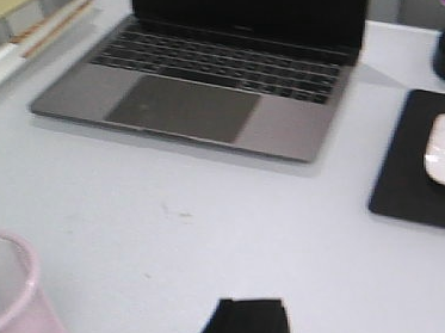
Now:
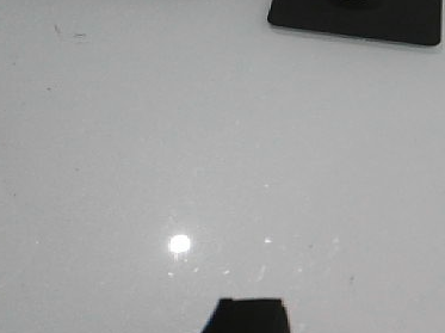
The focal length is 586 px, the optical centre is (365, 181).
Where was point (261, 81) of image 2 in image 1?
[358, 279]
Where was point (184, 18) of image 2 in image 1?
[287, 200]
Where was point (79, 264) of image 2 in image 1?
out of view
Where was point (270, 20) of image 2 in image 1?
[370, 207]
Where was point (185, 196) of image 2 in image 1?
out of view
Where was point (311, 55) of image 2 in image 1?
[411, 251]
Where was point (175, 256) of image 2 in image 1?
out of view
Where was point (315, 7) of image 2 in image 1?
[417, 195]
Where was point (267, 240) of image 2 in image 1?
out of view
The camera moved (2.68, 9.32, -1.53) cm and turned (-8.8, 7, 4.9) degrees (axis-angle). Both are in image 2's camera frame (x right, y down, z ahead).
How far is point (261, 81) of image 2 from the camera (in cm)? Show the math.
Match in image 1: (358, 279)
Lens distortion: small
Without the rotation = (358, 279) rotated by (8.8, -7, -4.9) degrees = (291, 192)
Parallax in y = 192 − 81 = 111 px
Pixels from centre = 192 − 181 = 11 px
Depth = (focal length × move down − pixels from centre × move ahead) ÷ parallax = (586 × 9.32 − 11 × (-1.53)) ÷ 111 = (5461.52 − (-16.83)) ÷ 111 = 5478.35 ÷ 111 = 49.4 cm
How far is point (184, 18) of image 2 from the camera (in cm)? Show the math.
Match in image 1: (287, 200)
Lens distortion: small
Without the rotation = (287, 200) rotated by (8.8, -7, -4.9) degrees = (210, 119)
Parallax in y = 119 − 18 = 101 px
Pixels from centre = 119 − 181 = -62 px
Depth = (focal length × move down − pixels from centre × move ahead) ÷ parallax = (586 × 9.32 − (-62) × (-1.53)) ÷ 101 = (5461.52 − 94.86) ÷ 101 = 5366.66 ÷ 101 = 53.1 cm
